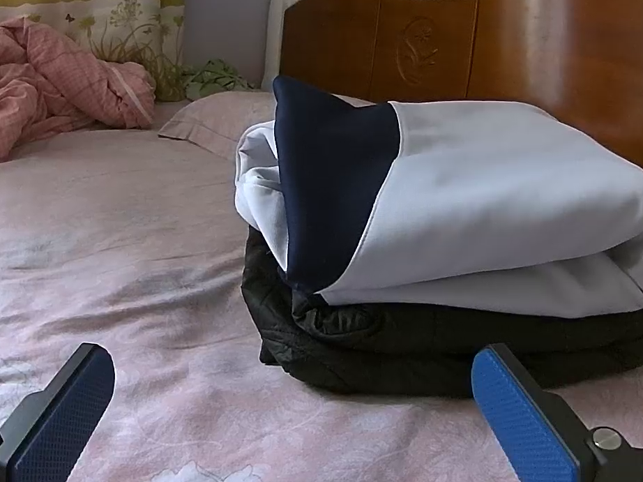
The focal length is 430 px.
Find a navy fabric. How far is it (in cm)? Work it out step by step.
Position in the image: (335, 150)
Opposite edges: (281, 185), (383, 182)
Size in the image = √((383 − 281)² + (185 − 182)²) = 102 px
True size ≈ 5.6 cm
Distance from the camera = focal length × true size ÷ size in the image = 430 × 5.6 ÷ 102 = 23.6 cm
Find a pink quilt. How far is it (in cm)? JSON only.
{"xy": [21, 84], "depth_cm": 69.1}
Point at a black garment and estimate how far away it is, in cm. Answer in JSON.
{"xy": [374, 348], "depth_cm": 22.4}
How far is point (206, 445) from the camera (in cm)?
19.4
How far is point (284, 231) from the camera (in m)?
0.23
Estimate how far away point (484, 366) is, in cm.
10.1
